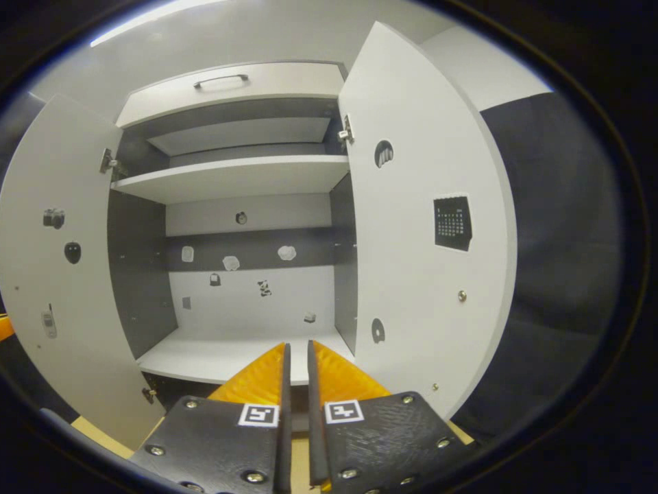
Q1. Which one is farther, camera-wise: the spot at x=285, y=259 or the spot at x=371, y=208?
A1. the spot at x=285, y=259

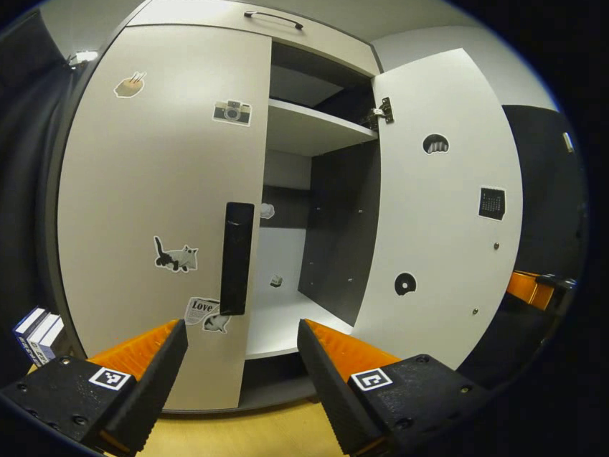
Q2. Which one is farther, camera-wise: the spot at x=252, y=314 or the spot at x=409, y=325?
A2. the spot at x=252, y=314

